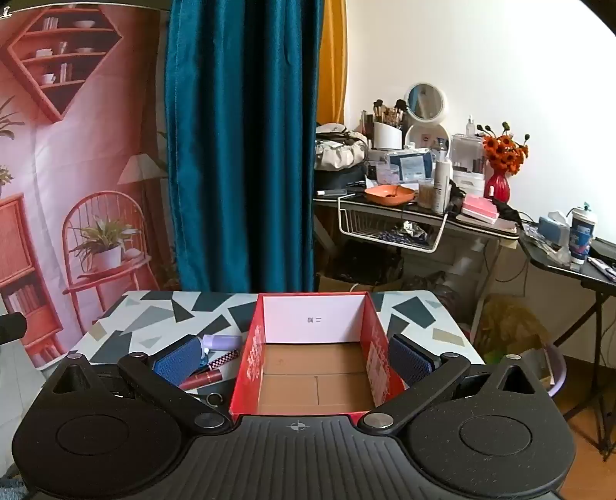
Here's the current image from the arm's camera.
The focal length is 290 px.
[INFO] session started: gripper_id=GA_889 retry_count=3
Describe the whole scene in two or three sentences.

An open box with red sides and a brown bottom sits on a white table with a grey and beige geometric pattern, with a few small items to its left. Behind it hang a teal curtain and a pink backdrop picturing a chair, a plant and shelves. To the right, a table is crowded with brushes, bottles, a round mirror and orange flowers in a red vase.

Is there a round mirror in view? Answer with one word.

Yes

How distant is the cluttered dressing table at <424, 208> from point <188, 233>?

70.2 centimeters

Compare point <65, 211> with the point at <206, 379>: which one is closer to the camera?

the point at <206, 379>

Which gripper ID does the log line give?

GA_889

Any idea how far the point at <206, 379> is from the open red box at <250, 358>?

13.3 centimeters

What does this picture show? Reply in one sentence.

A black gripper reaches toward a patterned table holding an open red box, with a curtain and a cluttered dressing table behind it.

